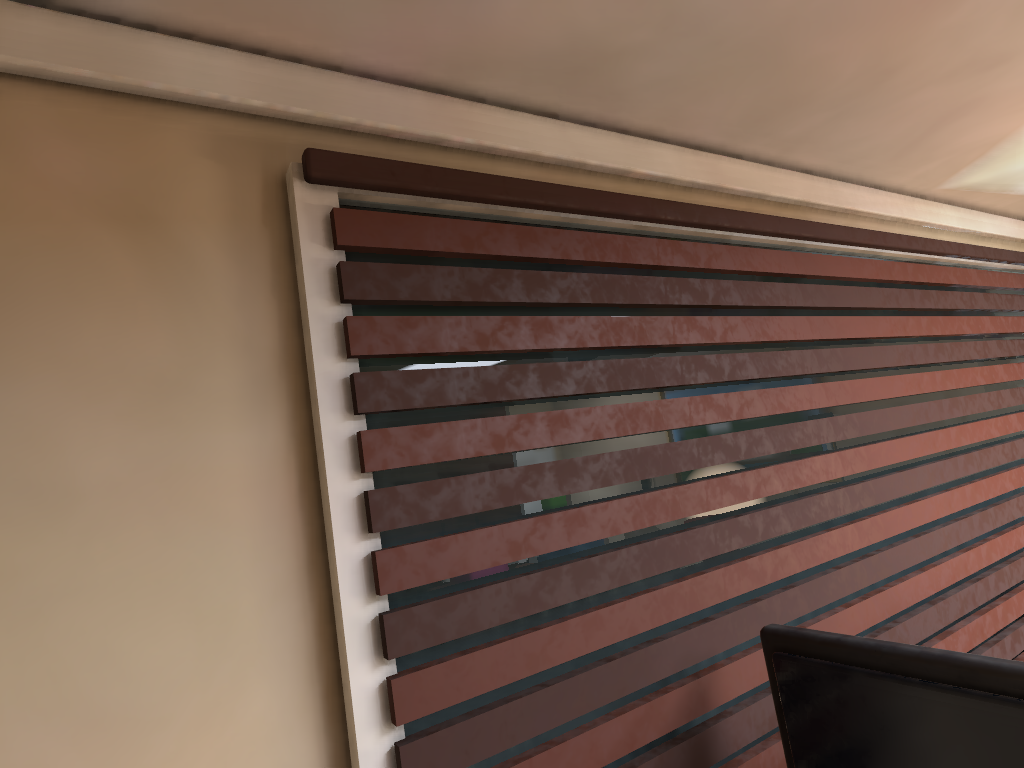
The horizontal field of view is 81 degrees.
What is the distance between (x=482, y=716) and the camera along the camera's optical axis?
1.05 m

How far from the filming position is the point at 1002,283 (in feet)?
8.76

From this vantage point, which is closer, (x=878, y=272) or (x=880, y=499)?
(x=880, y=499)

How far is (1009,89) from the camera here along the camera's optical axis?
5.745 ft

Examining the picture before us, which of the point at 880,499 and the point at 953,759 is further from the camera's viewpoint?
the point at 880,499

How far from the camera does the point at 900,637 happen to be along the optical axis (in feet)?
5.71

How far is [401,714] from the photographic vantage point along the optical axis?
98.4cm

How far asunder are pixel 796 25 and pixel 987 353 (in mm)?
1849

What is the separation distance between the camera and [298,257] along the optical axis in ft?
3.60

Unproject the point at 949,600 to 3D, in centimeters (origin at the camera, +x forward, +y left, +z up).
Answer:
(191.5, -140.0, -69.3)

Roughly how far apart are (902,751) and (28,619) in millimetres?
1364

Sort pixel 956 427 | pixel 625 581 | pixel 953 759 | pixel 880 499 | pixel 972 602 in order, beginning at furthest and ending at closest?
pixel 956 427 > pixel 972 602 > pixel 880 499 > pixel 625 581 > pixel 953 759

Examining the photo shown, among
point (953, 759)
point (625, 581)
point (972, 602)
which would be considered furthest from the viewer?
point (972, 602)

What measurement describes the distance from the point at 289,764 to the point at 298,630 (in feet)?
0.66

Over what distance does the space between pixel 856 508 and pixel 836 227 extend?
931 mm

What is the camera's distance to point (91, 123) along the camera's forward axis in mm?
1001

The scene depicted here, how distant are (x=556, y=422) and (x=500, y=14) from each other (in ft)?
2.65

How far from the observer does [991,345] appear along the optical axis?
2.48 metres

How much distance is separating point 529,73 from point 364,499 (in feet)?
3.24

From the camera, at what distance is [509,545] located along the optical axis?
114.8 cm

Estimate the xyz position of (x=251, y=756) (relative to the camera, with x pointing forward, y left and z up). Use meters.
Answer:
(0.938, 0.408, -0.584)

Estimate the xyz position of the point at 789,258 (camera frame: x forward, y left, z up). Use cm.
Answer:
(183.9, -85.3, 38.6)

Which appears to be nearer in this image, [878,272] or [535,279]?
[535,279]
